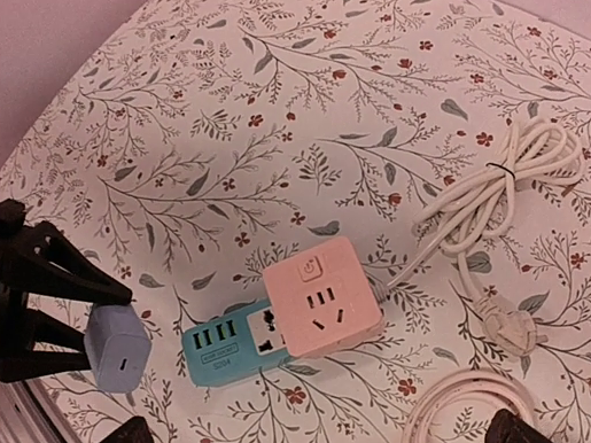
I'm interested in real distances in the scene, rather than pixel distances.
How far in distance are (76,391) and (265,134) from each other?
13.24 inches

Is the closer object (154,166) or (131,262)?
(131,262)

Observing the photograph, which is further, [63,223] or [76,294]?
[63,223]

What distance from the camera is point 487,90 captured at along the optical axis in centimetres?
36.0

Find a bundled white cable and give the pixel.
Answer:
(497, 196)

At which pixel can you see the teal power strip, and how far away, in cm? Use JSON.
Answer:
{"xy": [227, 343], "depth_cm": 29.1}

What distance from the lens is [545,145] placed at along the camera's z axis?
320 mm

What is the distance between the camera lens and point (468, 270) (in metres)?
0.297

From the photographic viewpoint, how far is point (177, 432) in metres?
0.300

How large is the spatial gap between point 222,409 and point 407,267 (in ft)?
0.635

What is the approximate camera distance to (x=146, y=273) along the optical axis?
1.214 ft

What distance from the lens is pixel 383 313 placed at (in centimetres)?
30.1

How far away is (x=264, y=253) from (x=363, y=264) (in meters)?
0.088

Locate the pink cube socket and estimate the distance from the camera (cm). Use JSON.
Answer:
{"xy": [319, 300], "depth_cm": 22.6}

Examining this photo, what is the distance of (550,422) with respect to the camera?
231mm

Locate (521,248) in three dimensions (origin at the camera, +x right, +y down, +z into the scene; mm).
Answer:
(190, 21, 292)

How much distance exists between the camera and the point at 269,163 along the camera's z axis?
0.385 meters

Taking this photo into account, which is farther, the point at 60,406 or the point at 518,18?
the point at 518,18

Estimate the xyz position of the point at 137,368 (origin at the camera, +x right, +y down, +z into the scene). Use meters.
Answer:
(-0.089, 0.081, 0.196)

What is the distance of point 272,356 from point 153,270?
16.1 cm
